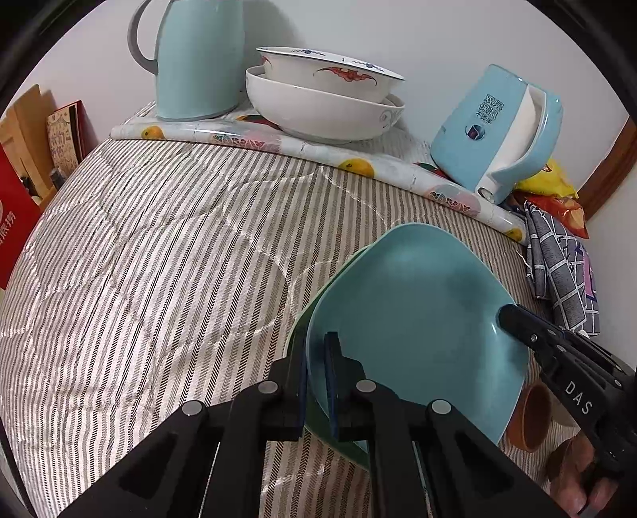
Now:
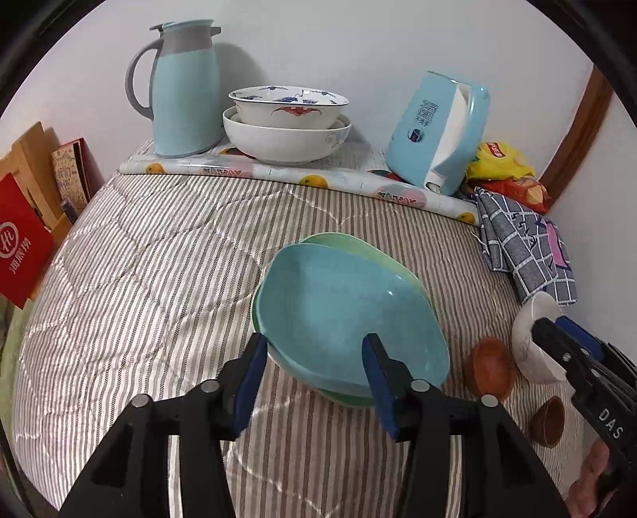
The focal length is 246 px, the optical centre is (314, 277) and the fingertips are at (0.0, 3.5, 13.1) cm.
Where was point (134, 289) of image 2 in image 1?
[110, 298]
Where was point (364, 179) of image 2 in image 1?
[415, 173]
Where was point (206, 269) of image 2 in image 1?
[209, 277]
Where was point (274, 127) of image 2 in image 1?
[317, 90]
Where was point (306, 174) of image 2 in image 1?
[349, 156]
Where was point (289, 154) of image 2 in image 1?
[331, 127]
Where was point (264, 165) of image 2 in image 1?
[294, 139]
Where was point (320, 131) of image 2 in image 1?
[374, 104]
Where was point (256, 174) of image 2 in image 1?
[284, 148]
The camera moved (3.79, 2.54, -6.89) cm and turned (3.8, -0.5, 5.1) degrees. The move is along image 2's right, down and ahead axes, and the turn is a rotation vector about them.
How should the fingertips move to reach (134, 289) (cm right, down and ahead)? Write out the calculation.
Match in image 1: (110, 298)
Lens distortion: too large to triangulate
Depth ≈ 20.4 cm
Right of the camera ≈ -18.7 cm
Down from the camera ≈ 1.3 cm
From the fingertips = (right, down, depth) − fingertips = (-18.7, 1.3, 20.4) − (0.0, 3.5, 13.1) = (-18.7, -2.2, 7.3) cm
Between the fingers? no
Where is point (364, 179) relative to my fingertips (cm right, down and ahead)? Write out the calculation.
Match in image 1: (415, 173)
Lens distortion: too large to triangulate
Depth ≈ 31.0 cm
Right of the camera ≈ 6.8 cm
Down from the camera ≈ -13.3 cm
From the fingertips = (right, down, depth) − fingertips = (6.8, -13.3, 31.0) − (0.0, 3.5, 13.1) = (6.8, -16.8, 17.9) cm
Between the fingers? no
